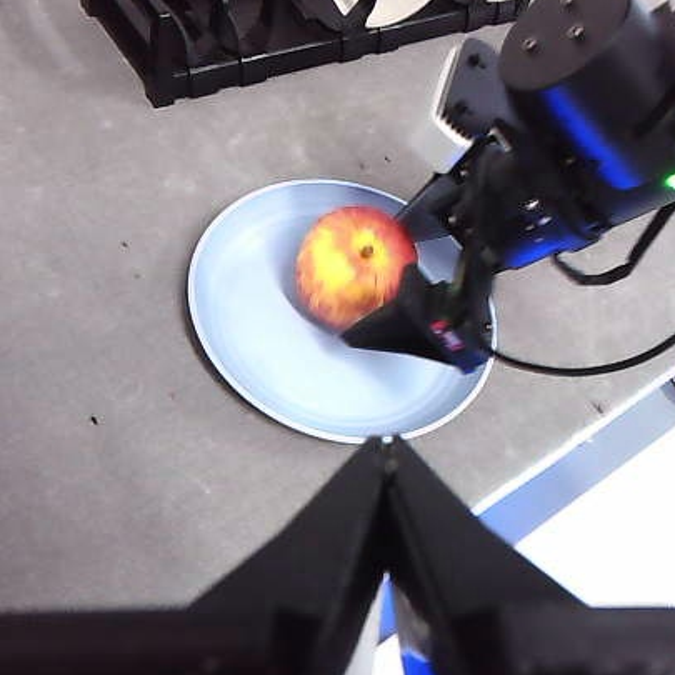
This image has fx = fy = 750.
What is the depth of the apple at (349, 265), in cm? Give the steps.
Real size ≈ 7.6 cm
Edges: (318, 319), (381, 212)
Apparent size = √((381 - 318)² + (319 - 212)²) = 124 px
Depth = focal length × real size / apparent size = 750 × 7.6 / 124 = 46.0 cm
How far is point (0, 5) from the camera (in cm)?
56.2
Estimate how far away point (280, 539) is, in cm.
9.3
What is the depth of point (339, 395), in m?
0.456
